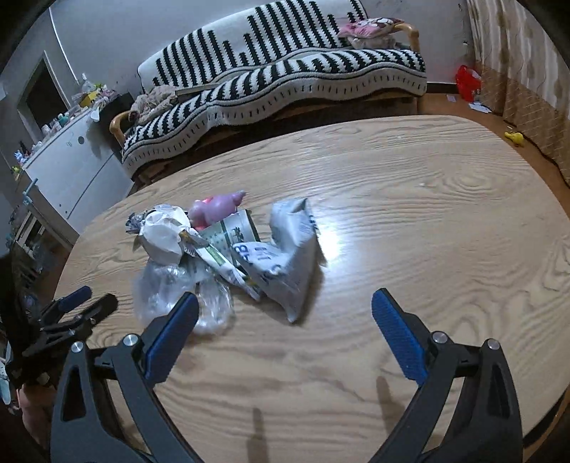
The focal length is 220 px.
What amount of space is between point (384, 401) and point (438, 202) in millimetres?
212

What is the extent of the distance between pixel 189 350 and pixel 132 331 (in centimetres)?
10.7

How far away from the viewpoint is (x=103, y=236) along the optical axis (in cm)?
39.1

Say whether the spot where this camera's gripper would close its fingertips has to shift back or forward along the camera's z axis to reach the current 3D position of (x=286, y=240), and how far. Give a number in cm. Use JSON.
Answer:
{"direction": "forward", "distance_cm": 5.5}

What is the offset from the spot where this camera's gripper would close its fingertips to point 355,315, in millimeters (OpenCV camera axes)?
(57, 32, 38)

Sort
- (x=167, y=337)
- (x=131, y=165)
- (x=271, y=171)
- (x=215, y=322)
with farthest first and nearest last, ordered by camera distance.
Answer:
(x=131, y=165) > (x=271, y=171) > (x=215, y=322) > (x=167, y=337)

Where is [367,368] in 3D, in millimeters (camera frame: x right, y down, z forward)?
(63, 105, 137)

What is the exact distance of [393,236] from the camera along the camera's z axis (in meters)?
0.200

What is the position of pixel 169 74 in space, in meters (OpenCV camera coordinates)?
(-0.778, -1.056, 1.014)

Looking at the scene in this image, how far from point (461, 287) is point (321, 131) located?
1.082 feet

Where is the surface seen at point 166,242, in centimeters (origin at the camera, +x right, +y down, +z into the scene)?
(-12.9, 1.0, 20.9)

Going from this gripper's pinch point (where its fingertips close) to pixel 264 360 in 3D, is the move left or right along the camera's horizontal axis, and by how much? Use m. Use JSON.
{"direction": "left", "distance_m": 0.020}

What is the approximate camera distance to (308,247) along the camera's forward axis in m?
0.177

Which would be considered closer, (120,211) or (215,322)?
(215,322)

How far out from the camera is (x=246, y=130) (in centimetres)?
88.2

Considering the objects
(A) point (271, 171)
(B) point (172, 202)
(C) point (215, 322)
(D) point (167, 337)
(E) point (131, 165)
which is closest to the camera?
(D) point (167, 337)

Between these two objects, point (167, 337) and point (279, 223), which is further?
point (279, 223)

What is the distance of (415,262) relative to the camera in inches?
6.97

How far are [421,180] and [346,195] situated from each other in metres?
0.103

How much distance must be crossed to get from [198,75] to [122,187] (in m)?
1.018

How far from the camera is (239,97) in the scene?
0.769 metres

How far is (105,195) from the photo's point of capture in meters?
1.146

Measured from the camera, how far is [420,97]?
760mm

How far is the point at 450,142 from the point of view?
0.859 feet

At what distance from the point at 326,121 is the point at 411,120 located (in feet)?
2.084

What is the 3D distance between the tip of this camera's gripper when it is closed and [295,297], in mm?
44

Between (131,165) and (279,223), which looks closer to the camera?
(279,223)
